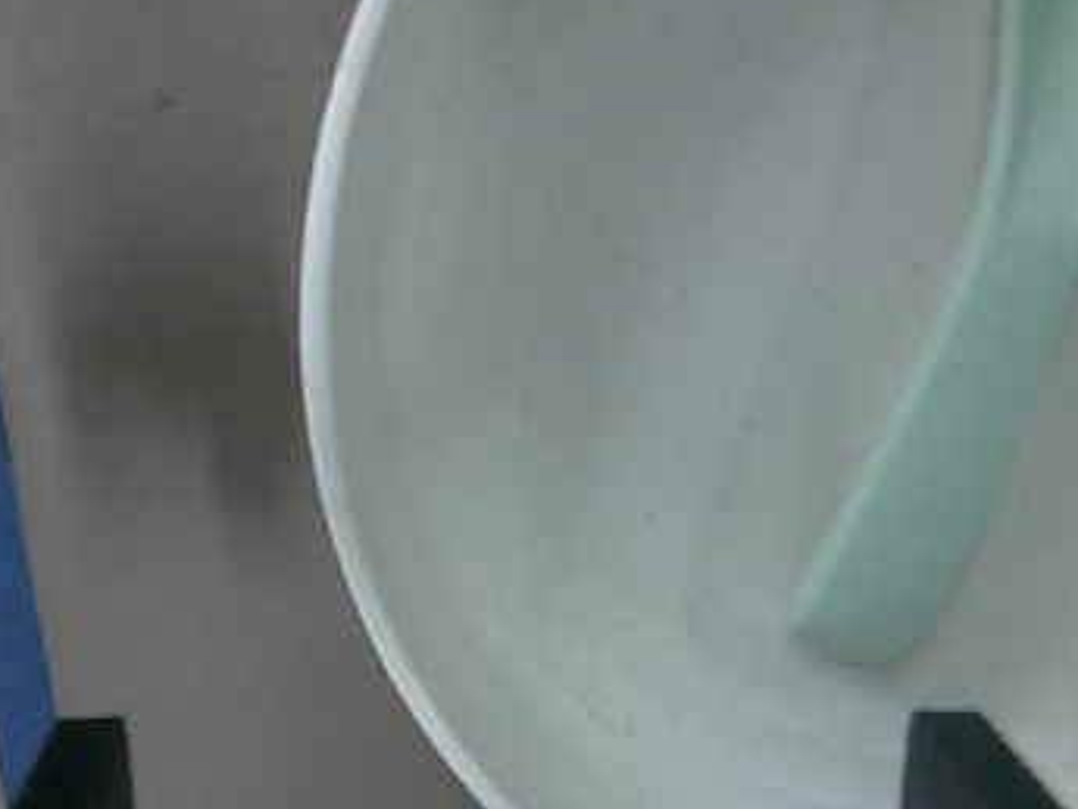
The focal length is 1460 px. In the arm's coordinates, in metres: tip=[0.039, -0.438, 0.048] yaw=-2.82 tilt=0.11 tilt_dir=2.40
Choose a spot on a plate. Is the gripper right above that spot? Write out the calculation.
Plate: at (654, 138)
Spot straight below the gripper: (485, 589)
Error right in the image: about 0.023 m
Error up in the image: about 0.061 m
Image right, in the arm's axes = (cos(yaw), sin(yaw)) = (cos(-2.82), sin(-2.82)) = (-0.949, -0.316)
Image up, in the arm's axes = (-sin(yaw), cos(yaw)) = (0.316, -0.949)
Move = error right * image right + error up * image up = 0.023 * (-0.949, -0.316) + 0.061 * (0.316, -0.949) = (-0.003, -0.065) m
New position = tip + move = (0.039, -0.438) + (-0.003, -0.065) = (0.036, -0.503) m
Length of the move = sqrt((-0.003)^2 + (-0.065)^2) = 0.065 m
Lined up (within 0.02 m)? 0.065 >= 0.02, so no
